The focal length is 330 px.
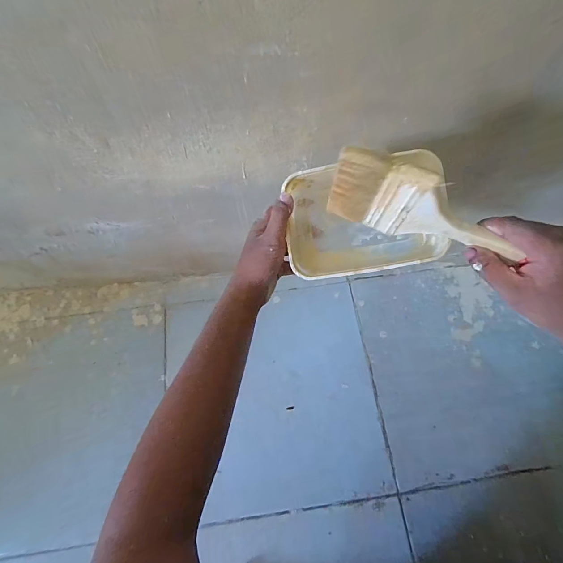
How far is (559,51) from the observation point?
0.312 meters

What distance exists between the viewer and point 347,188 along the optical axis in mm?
311

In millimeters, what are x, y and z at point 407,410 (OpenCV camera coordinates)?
(238, 244, 629)

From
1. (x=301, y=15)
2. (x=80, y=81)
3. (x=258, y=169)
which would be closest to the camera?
(x=301, y=15)

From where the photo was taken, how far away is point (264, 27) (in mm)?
267

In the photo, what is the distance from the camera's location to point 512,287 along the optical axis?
0.290 metres

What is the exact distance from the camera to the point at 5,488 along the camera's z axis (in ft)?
2.095

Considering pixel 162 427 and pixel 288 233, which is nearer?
pixel 162 427

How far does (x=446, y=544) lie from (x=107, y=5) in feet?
2.684

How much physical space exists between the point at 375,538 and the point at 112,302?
64.8 cm

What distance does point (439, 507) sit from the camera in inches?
22.44

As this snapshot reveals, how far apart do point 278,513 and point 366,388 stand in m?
0.263

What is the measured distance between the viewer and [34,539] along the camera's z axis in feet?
2.198

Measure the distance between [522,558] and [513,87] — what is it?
27.42 inches

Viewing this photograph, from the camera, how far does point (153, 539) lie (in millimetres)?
259

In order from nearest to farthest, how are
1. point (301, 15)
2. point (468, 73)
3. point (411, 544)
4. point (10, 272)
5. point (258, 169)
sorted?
point (301, 15) → point (468, 73) → point (258, 169) → point (411, 544) → point (10, 272)

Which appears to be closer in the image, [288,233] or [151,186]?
[288,233]

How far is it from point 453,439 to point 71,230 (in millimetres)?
743

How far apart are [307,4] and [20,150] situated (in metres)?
0.324

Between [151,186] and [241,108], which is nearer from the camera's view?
[241,108]

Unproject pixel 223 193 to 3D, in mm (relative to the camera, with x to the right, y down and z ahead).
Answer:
(-80, -123, 461)

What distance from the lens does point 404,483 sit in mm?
579

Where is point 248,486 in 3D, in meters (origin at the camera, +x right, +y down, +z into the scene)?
(-0.057, 0.352, 0.569)
